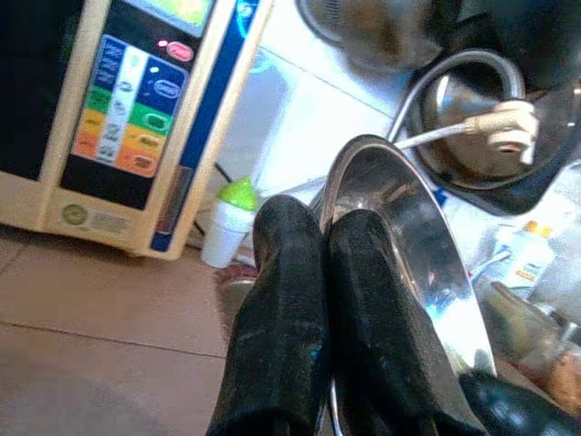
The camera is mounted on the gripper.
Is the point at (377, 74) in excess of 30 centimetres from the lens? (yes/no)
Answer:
Yes
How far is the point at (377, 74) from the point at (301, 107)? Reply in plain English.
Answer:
roughly 13.0 centimetres
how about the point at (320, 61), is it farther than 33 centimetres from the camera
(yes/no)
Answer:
Yes
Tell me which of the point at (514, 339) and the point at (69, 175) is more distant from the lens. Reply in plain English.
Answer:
That's the point at (514, 339).
